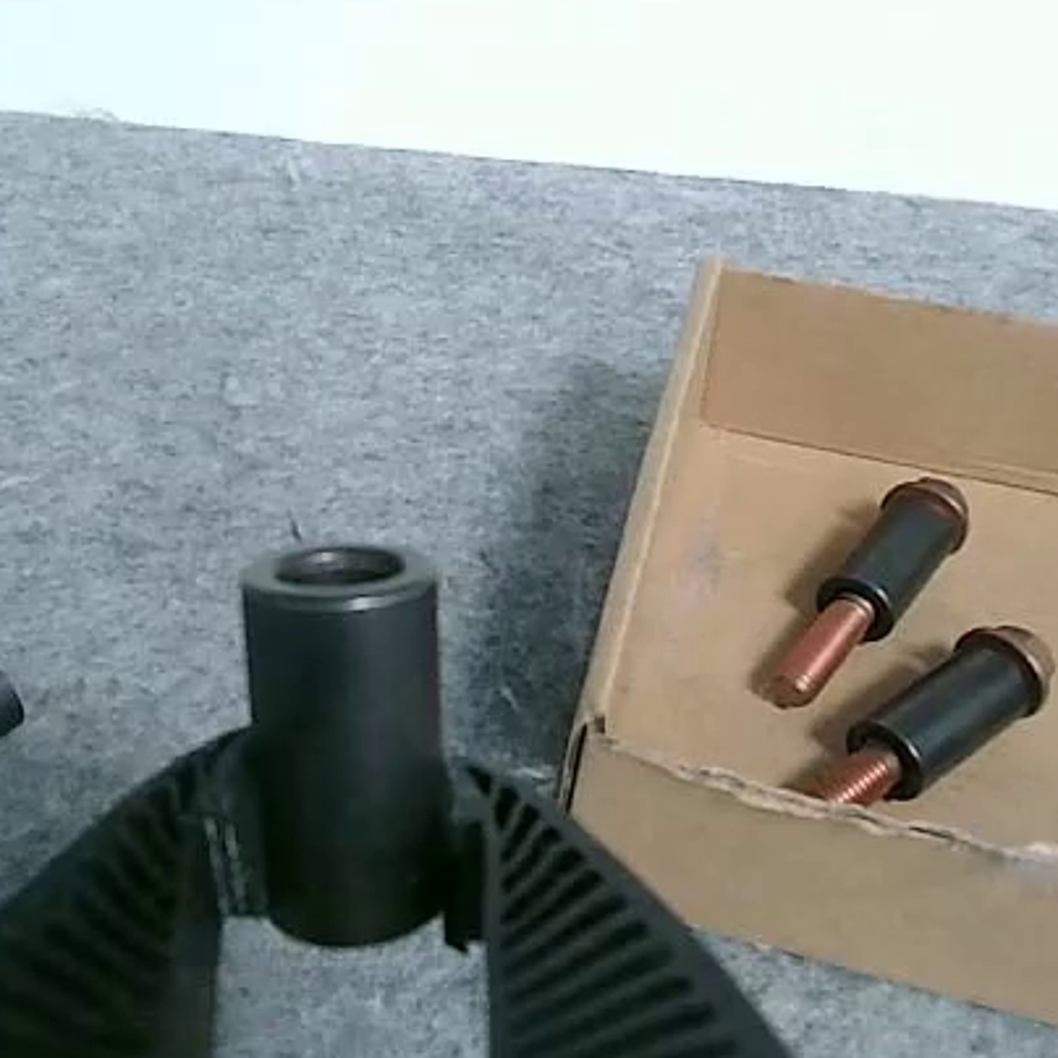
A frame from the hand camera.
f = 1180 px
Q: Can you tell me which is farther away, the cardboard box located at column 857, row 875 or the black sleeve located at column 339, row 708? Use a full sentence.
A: Comparing the cardboard box located at column 857, row 875 with the black sleeve located at column 339, row 708, the object at greater depth is the cardboard box.
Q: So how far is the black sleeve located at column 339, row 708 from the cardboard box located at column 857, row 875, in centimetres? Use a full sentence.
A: The estimated distance from the cardboard box located at column 857, row 875 to the black sleeve located at column 339, row 708 is 11.4 cm.
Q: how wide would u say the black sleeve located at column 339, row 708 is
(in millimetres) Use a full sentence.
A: Width-wise, the black sleeve located at column 339, row 708 comes in at 20 mm.
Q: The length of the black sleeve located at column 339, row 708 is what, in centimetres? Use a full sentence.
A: The overall length of the black sleeve located at column 339, row 708 works out to 4.0 cm.
